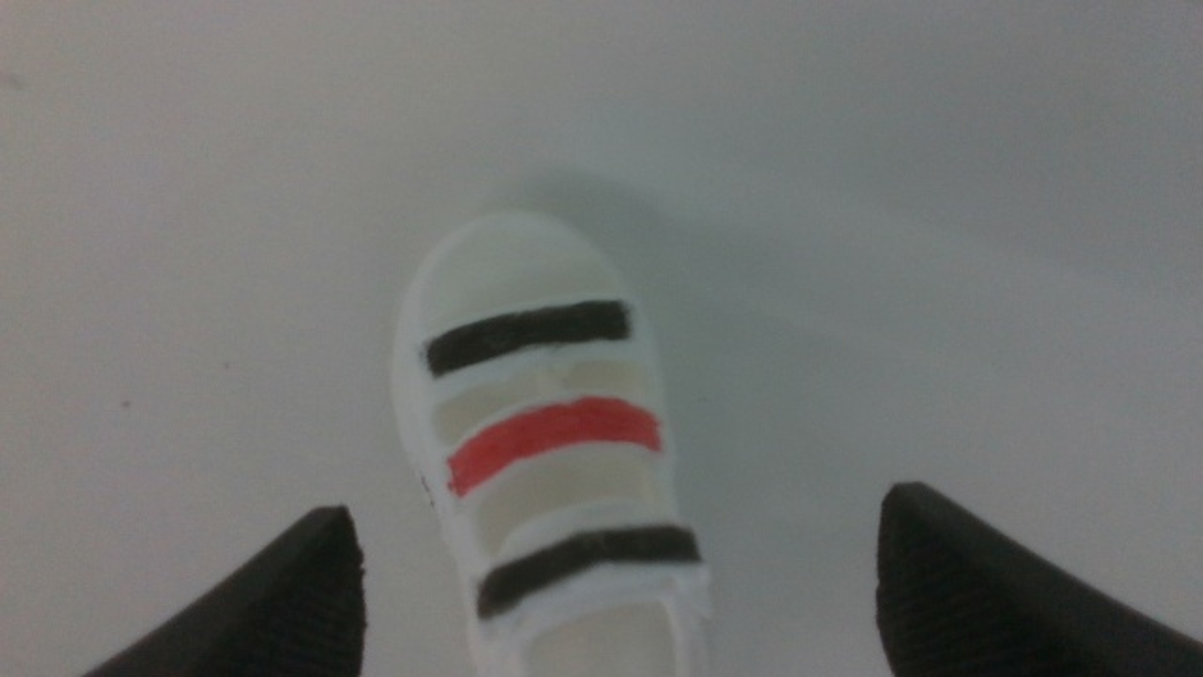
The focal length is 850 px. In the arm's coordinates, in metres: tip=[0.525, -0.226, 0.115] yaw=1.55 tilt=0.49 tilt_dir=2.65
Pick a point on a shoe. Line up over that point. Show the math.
Shoe: at (546, 469)
Spot straight below the gripper: (579, 526)
Gap right in the image ≈ -0.005 m
Gap up in the image ≈ 0.010 m
Image right, in the arm's axes = (cos(yaw), sin(yaw)) = (cos(1.55), sin(1.55)) = (0.021, 1.000)
Image up, in the arm's axes = (-sin(yaw), cos(yaw)) = (-1.000, 0.021)
Move = gap right * image right + gap up * image up = -0.005 * (0.021, 1.000) + 0.010 * (-1.000, 0.021) = (-0.010, -0.005) m
Goal = tip + move = (0.525, -0.226) + (-0.010, -0.005) = (0.515, -0.231) m
Length of the move = sqrt((-0.010)^2 + (-0.005)^2) = 0.011 m
Lined up to begin with (within 0.02 m)? 0.011 < 0.02, so yes
